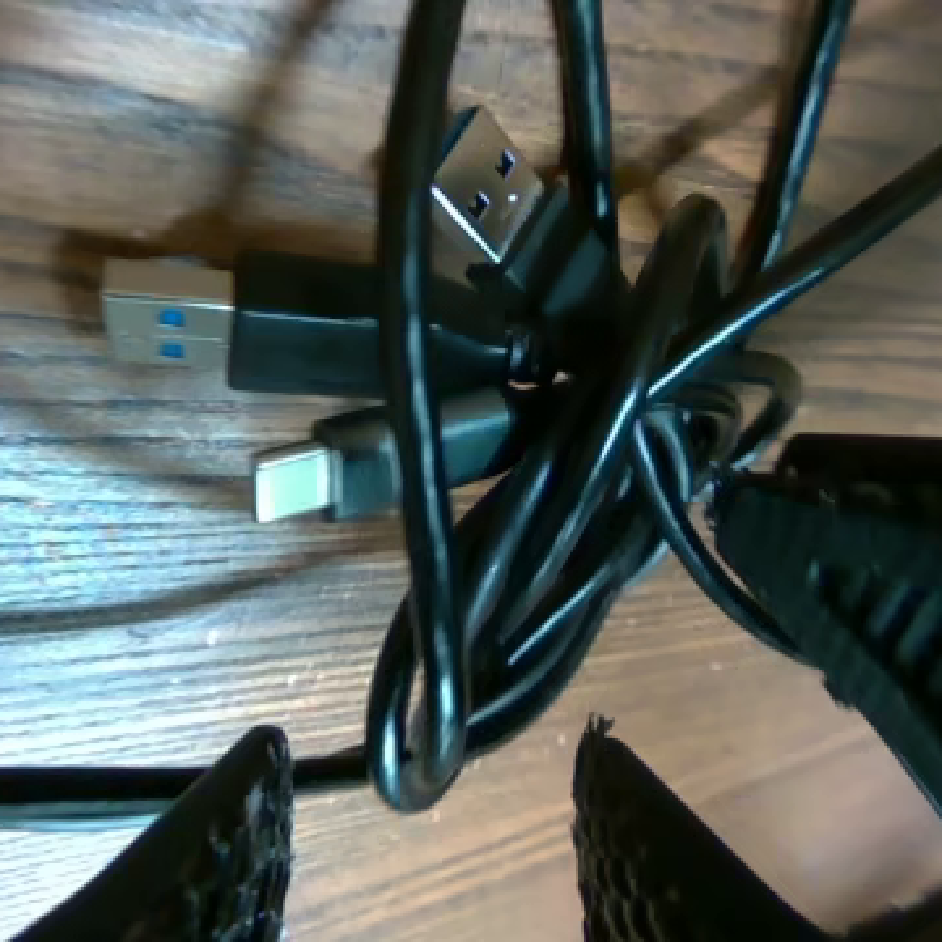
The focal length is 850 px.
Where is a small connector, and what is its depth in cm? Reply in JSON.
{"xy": [166, 296], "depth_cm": 8.9}
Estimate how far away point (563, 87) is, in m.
0.101
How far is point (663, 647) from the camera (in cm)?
19.1
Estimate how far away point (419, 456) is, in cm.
8.9
